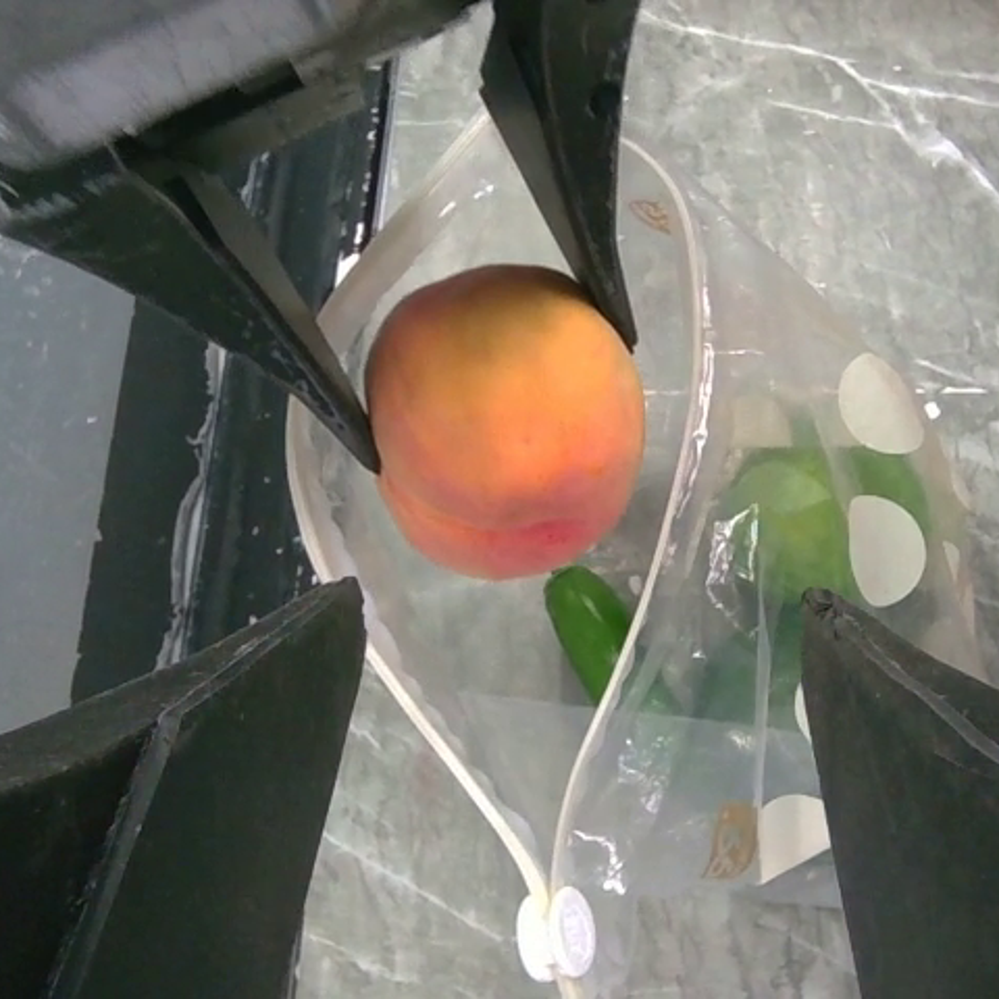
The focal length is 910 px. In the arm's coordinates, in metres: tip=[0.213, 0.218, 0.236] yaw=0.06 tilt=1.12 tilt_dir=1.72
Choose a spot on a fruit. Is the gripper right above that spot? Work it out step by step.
Fruit: at (504, 383)
Spot straight below the gripper: (617, 631)
Gap right in the image ≈ -0.026 m
Gap up in the image ≈ 0.056 m
Image right, in the arm's axes = (cos(yaw), sin(yaw)) = (cos(0.06), sin(0.06)) = (0.998, 0.060)
Image up, in the arm's axes = (-sin(yaw), cos(yaw)) = (-0.060, 0.998)
Move = gap right · image right + gap up · image up = -0.026 · (0.998, 0.060) + 0.056 · (-0.060, 0.998) = (-0.029, 0.054) m
New position = tip + move = (0.213, 0.218) + (-0.029, 0.054) = (0.184, 0.272) m
Distance to move = √((-0.029)² + 0.054²) = 0.061 m
Lined up (within 0.02 m)? 0.061 ≥ 0.02, so no
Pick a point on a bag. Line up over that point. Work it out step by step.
Bag: at (646, 791)
Spot straight below the gripper: (617, 631)
Gap right in the image ≈ 0.004 m
Gap up in the image ≈ -0.032 m
Image right, in the arm's axes = (cos(yaw), sin(yaw)) = (cos(0.06), sin(0.06)) = (0.998, 0.060)
Image up, in the arm's axes = (-sin(yaw), cos(yaw)) = (-0.060, 0.998)
Move = gap right · image right + gap up · image up = 0.004 · (0.998, 0.060) + (-0.032) · (-0.060, 0.998) = (0.006, -0.032) m
New position = tip + move = (0.213, 0.218) + (0.006, -0.032) = (0.219, 0.186) m
Distance to move = √(0.006² + (-0.032)²) = 0.033 m
Lined up before the move (within 0.02 m)? 0.033 ≥ 0.02, so no
